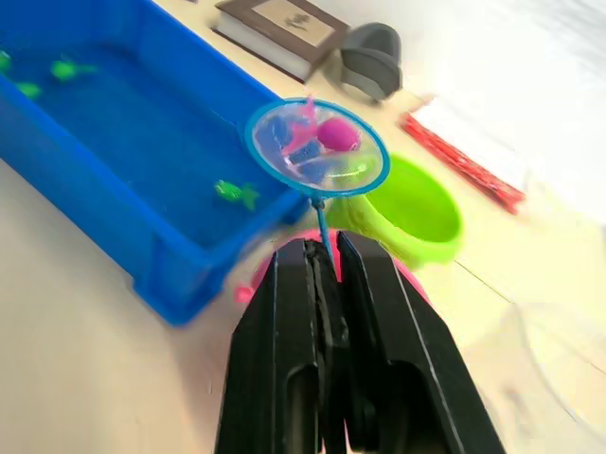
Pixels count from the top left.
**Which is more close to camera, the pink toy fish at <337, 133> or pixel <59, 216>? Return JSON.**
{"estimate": "pink toy fish at <337, 133>"}

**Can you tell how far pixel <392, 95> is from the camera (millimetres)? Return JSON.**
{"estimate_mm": 566}

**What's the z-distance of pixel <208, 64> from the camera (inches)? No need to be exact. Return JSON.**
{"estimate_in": 13}

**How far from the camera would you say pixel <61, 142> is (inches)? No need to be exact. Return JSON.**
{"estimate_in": 8}

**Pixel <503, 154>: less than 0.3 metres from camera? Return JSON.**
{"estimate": false}

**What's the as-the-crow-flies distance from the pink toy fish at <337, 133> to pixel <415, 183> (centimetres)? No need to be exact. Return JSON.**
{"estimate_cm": 19}

